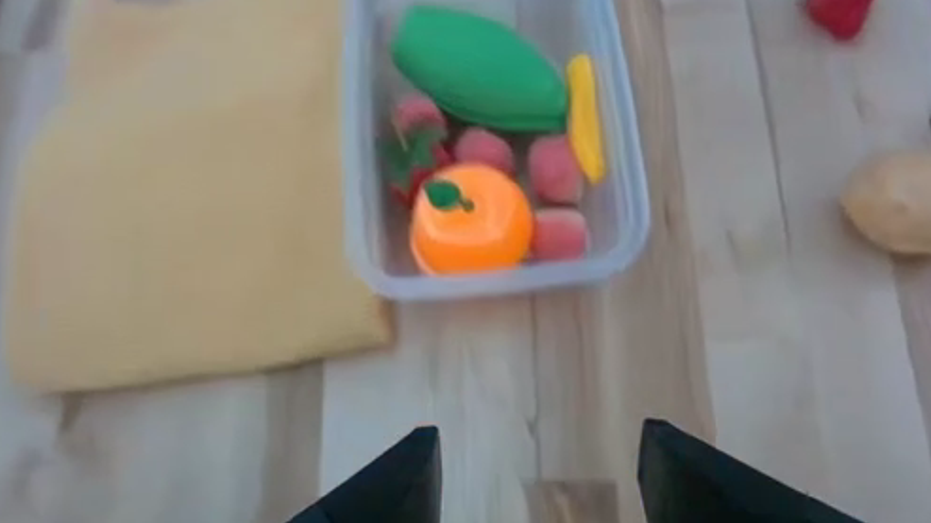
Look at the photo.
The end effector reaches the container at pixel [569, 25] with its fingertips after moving 0.038 metres to the right, 0.106 metres up and 0.275 metres forward.
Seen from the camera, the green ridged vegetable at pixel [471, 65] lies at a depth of 0.279 metres.
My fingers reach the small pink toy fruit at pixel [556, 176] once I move 0.024 metres to the right, 0.032 metres up and 0.193 metres forward.
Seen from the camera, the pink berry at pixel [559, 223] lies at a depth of 0.273 metres.
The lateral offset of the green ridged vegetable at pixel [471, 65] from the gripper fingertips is 0.015 metres to the left.
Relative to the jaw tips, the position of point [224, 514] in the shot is lower.
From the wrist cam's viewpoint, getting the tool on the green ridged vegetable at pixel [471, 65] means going up.
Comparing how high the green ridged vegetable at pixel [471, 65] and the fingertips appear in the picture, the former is higher.
